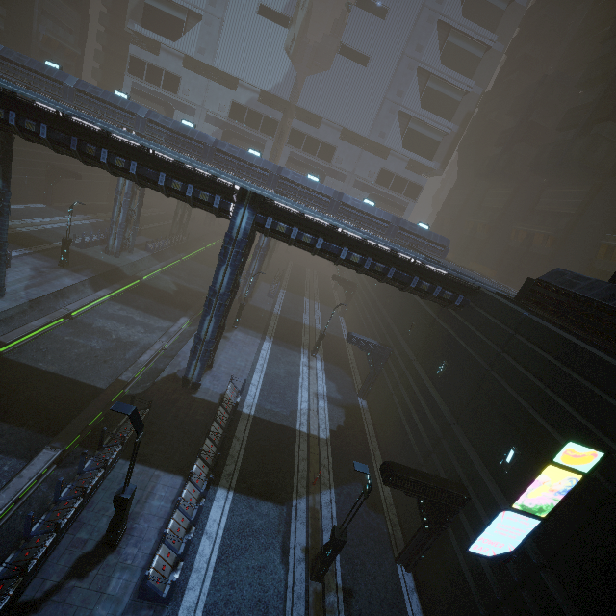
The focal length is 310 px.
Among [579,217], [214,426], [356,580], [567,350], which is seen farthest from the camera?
[579,217]

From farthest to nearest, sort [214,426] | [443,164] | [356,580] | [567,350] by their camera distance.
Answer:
[443,164] → [214,426] → [356,580] → [567,350]

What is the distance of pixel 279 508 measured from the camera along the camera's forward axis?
13.9 meters

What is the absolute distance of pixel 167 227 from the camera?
159 feet

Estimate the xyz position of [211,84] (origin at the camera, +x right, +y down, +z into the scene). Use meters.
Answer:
(-14.74, -34.10, 46.94)

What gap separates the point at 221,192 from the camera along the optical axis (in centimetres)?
1462

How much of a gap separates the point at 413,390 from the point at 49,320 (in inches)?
918

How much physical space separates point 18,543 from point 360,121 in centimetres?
5620

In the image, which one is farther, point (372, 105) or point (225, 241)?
point (372, 105)

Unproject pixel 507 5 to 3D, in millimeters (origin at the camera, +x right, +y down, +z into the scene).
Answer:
(29119, -44134, 44906)

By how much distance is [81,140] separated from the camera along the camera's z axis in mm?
14047

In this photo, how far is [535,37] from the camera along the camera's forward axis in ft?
146

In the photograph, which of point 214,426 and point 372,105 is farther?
point 372,105

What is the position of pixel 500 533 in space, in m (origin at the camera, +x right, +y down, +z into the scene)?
(5.78, 6.79, 9.27)

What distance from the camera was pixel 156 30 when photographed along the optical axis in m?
45.3

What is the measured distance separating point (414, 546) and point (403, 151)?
52249 millimetres

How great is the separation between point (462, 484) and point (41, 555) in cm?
1451

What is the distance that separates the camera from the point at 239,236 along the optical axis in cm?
1531

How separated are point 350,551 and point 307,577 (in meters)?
2.46

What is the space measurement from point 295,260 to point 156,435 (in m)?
50.5

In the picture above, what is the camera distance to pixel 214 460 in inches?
576

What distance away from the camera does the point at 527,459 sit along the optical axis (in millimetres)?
10641
